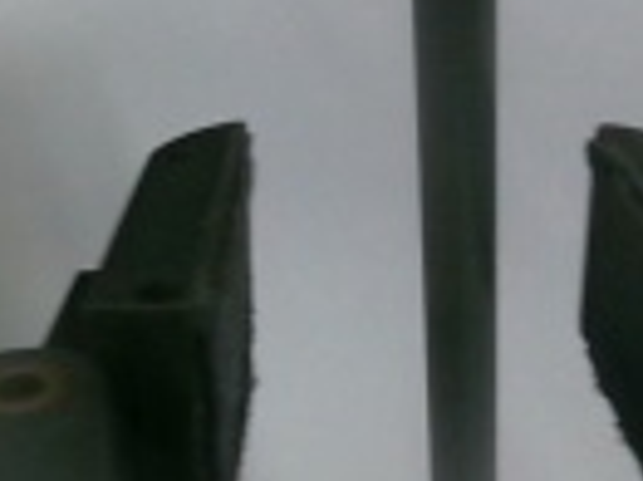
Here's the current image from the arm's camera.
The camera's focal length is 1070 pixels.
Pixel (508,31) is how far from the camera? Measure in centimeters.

approx. 32.4 cm

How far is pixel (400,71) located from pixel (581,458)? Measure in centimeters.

approx. 14.0 cm

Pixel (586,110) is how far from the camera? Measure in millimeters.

approx. 294 mm

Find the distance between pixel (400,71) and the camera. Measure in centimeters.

approx. 31.8 cm

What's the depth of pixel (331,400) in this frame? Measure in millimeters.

approx. 238 mm

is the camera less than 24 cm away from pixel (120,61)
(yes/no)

no

